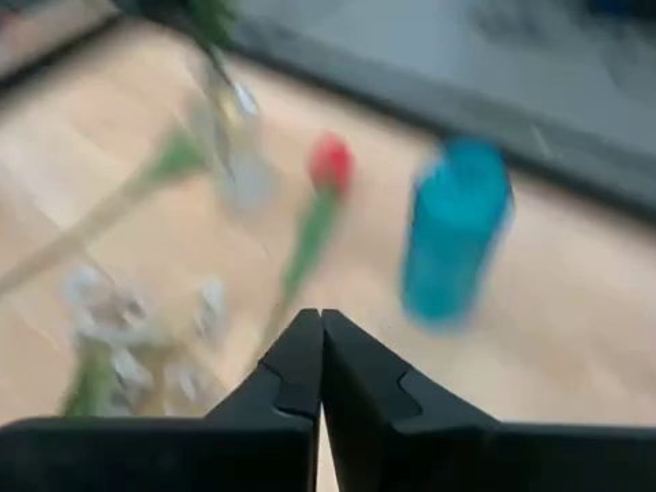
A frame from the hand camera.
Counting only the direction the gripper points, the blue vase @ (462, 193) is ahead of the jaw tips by 5 in.
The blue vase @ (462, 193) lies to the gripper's right.
